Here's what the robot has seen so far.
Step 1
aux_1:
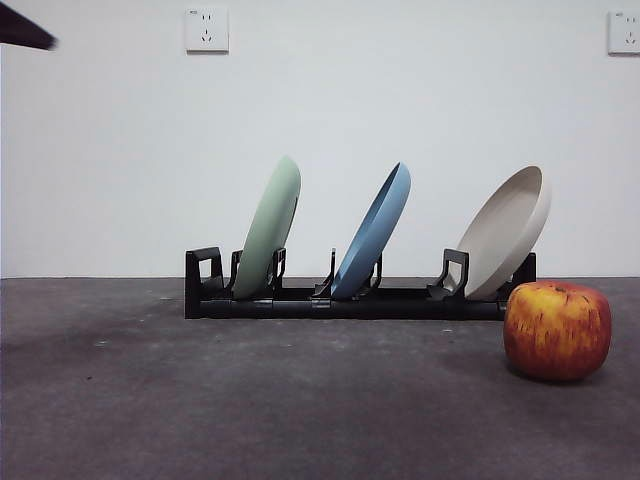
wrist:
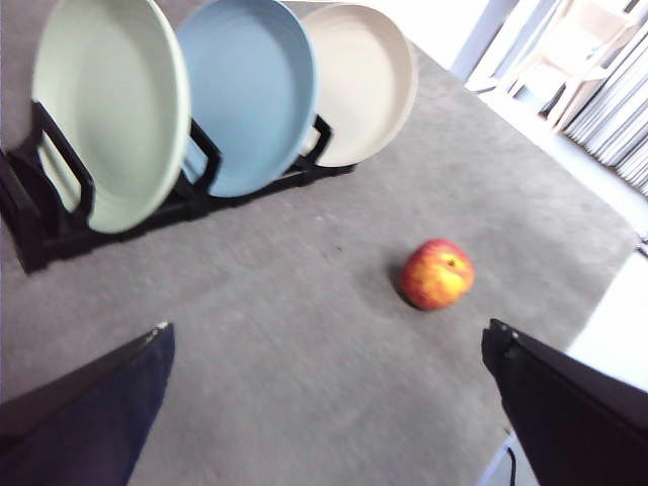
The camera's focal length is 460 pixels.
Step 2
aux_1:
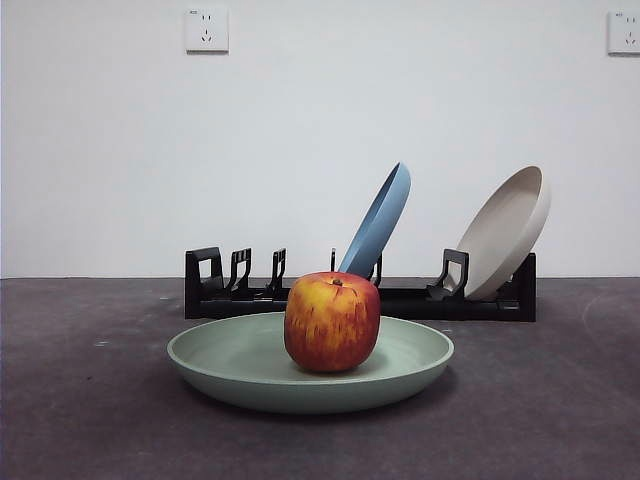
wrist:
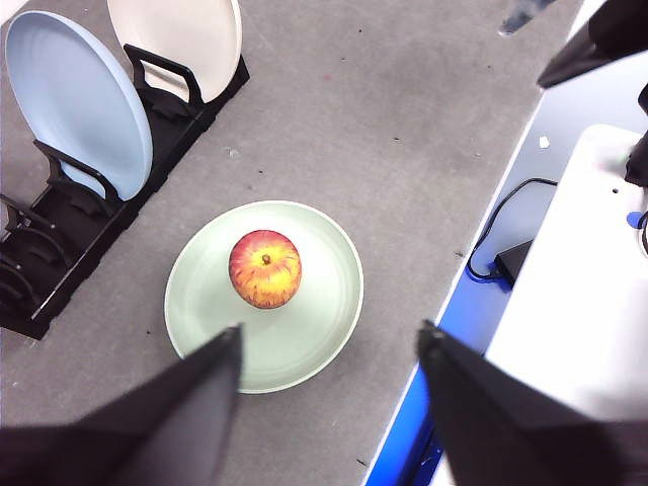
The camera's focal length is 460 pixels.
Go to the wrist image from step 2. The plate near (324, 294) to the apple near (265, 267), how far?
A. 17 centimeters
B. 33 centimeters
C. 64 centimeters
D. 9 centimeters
D
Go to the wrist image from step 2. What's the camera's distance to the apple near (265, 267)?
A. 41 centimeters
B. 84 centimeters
A
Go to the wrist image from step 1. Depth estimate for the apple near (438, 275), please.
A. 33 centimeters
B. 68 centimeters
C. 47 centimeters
C
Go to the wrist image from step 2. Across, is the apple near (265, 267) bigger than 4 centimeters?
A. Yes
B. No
A
